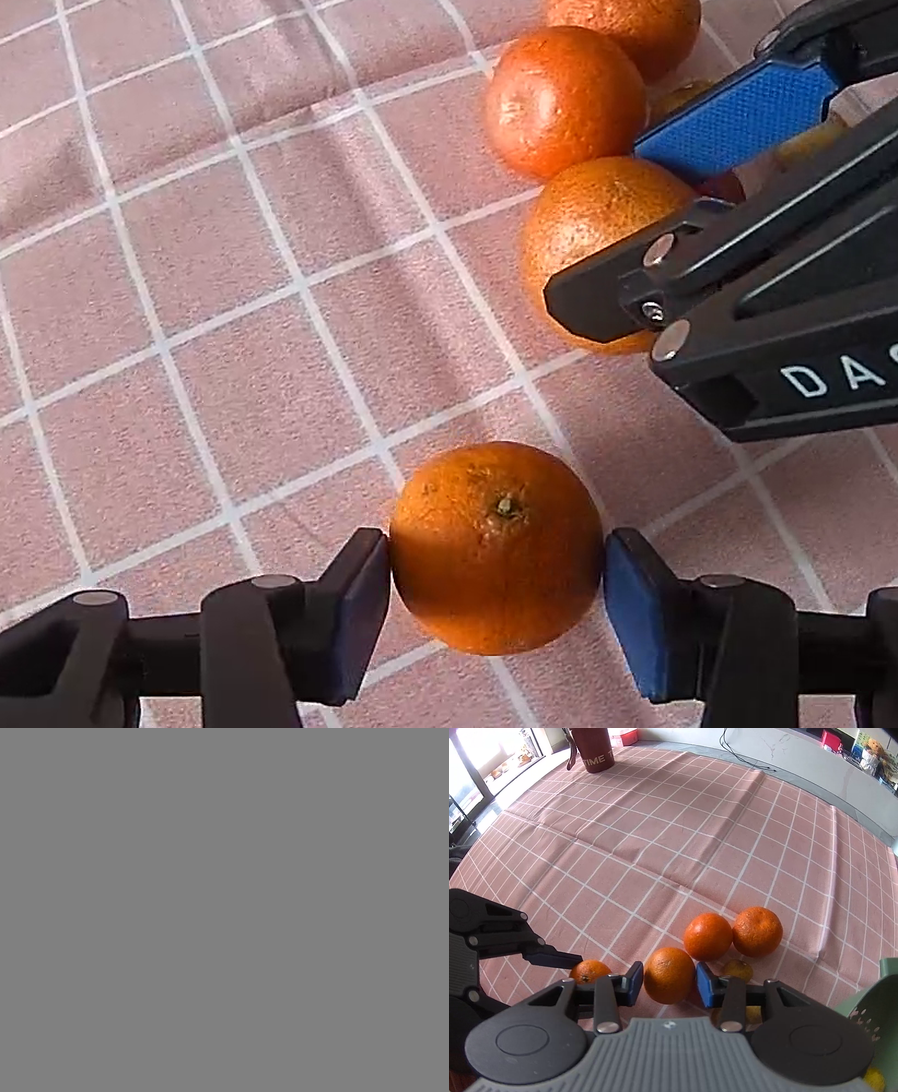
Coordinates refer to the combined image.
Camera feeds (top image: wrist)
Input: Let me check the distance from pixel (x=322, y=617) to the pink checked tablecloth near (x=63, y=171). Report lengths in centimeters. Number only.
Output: 16.5
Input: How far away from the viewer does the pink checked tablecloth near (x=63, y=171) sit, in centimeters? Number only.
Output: 21.1
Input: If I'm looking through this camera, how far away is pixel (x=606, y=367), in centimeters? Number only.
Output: 19.7
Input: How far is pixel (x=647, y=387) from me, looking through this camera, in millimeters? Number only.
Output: 196
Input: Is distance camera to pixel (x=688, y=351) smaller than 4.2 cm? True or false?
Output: False
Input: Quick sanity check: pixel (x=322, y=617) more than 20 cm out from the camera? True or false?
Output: False
